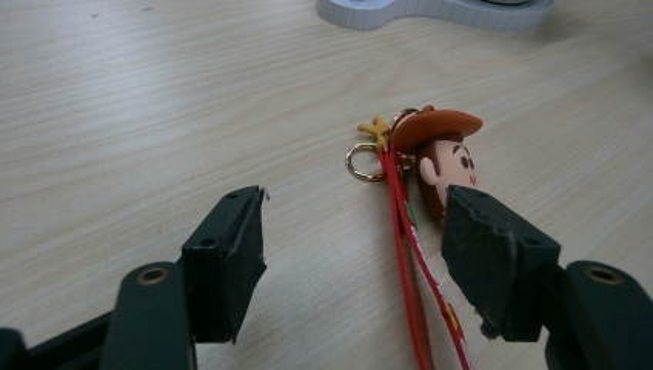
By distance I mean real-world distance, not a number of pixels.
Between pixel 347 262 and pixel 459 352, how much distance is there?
0.050 m

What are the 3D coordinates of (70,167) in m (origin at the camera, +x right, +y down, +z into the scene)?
(-0.115, -0.008, 0.149)

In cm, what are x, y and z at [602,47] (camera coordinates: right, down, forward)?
(24.7, -12.3, 29.6)

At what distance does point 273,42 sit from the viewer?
0.232m

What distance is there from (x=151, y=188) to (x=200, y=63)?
0.097 m

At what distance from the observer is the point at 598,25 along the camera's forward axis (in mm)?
327

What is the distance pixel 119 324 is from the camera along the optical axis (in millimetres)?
54

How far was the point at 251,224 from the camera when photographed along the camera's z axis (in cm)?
8.7

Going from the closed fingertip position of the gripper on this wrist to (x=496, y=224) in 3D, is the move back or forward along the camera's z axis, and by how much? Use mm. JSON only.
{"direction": "back", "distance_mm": 39}

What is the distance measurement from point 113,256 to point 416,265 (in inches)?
4.69

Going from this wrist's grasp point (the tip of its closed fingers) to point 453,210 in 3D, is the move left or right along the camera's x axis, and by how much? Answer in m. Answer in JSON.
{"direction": "right", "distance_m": 0.025}

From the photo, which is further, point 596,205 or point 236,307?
point 596,205

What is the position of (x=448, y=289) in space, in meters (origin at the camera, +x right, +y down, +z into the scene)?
(0.049, 0.042, 0.133)

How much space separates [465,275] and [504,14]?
0.276m

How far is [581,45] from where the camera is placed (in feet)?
0.962

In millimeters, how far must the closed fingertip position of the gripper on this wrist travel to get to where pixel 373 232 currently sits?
37

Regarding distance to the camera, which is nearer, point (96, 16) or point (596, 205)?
point (596, 205)

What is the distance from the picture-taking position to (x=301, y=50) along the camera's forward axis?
0.229m

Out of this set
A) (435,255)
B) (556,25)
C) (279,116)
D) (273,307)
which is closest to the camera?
(273,307)

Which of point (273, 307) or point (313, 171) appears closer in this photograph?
point (273, 307)

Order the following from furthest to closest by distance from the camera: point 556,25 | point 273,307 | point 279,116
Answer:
point 556,25, point 279,116, point 273,307

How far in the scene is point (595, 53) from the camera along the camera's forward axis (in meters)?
0.287

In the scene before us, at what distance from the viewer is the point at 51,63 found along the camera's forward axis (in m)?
0.190

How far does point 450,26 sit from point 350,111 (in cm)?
15.3

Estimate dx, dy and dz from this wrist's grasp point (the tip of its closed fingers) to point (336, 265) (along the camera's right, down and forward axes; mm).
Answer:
(-6, 25, 21)

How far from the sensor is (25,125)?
6.30 inches

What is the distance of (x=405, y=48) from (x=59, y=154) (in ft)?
0.734
